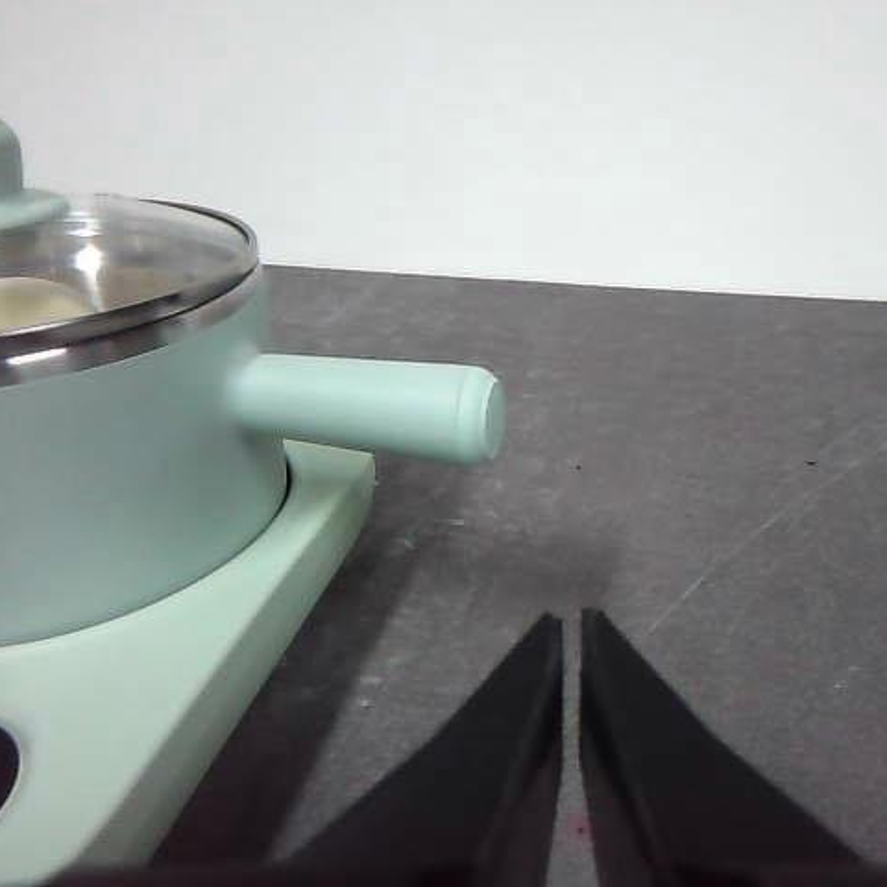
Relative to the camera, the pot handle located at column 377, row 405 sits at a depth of 25.3 cm.
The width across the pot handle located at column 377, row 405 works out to 2.9 cm.
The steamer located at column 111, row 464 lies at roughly 23.4 cm from the camera.
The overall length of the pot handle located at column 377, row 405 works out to 8.5 cm.
